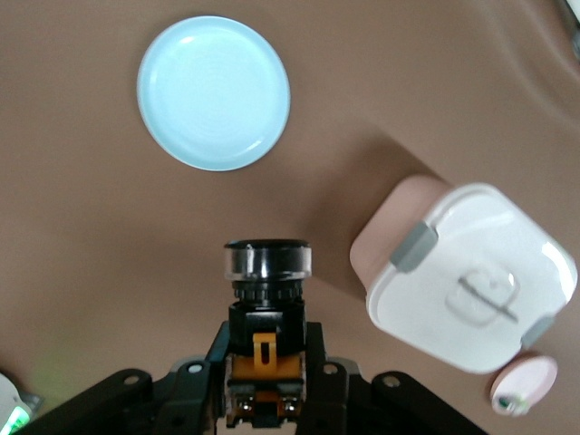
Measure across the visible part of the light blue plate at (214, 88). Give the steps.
Real size: about 18.8 cm
Opposite edges: (137, 93), (289, 93)
Size in pixels = 289 - 137 = 152 px
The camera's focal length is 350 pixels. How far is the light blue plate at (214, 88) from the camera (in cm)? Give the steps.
Distance = focal length * real size / size in pixels = 350 * 18.8 / 152 = 43.3 cm
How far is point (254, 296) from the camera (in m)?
0.129
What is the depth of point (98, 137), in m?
0.441
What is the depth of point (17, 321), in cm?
50.9
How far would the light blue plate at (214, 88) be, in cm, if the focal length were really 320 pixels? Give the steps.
Distance = focal length * real size / size in pixels = 320 * 18.8 / 152 = 39.6 cm
